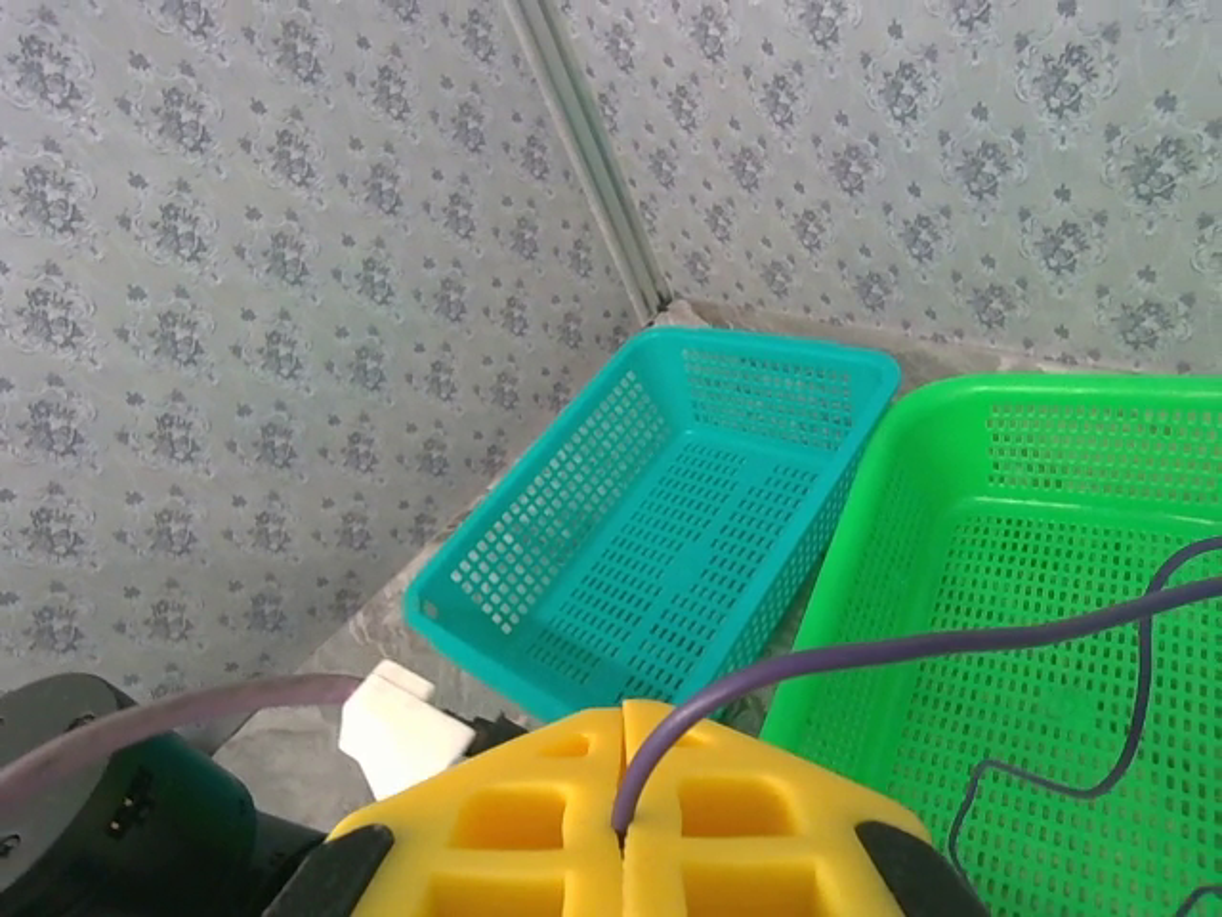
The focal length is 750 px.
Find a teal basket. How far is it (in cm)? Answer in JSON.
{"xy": [638, 554], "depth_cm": 64.6}
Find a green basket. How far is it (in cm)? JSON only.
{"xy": [1016, 497], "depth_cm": 53.8}
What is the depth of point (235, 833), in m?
0.190
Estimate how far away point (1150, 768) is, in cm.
39.6
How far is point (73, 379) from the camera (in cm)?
58.1
